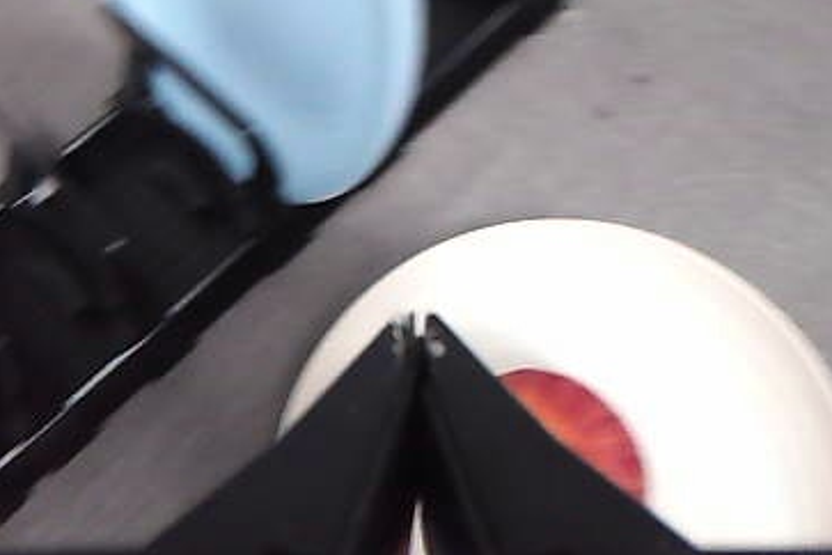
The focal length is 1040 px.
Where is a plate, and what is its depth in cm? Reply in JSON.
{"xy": [720, 370], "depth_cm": 37.8}
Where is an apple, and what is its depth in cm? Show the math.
Location: (587, 425)
Opposite edges: (522, 369), (647, 476)
Apparent size = sqrt((647 - 522)^2 + (476 - 369)^2) = 165 px
Actual size: about 5.1 cm
Depth = focal length * actual size / apparent size = 1040 * 5.1 / 165 = 32.1 cm
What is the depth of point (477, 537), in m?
0.082
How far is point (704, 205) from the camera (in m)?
0.432
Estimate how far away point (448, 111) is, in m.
0.480
